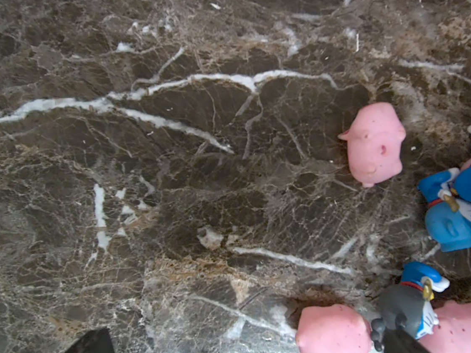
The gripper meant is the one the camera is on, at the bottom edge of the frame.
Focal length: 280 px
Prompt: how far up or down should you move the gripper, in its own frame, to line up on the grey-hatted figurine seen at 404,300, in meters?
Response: The up/down offset of the grey-hatted figurine seen at 404,300 from the tool axis, in the gripper frame, is 0.040 m down.

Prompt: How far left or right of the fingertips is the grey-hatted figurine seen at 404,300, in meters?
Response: 0.091 m right to line up with the grey-hatted figurine seen at 404,300.

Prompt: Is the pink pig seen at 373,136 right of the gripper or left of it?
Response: The answer is right.

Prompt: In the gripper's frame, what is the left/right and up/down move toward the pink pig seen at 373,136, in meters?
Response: The in-plane displacement from the gripper axis to the pink pig seen at 373,136 amounts to 0.076 m right and 0.035 m up.

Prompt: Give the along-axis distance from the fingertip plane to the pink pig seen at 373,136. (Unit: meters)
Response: 0.098 m forward.

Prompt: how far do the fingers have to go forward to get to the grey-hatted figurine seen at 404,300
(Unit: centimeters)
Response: 5.3 cm along the approach axis.

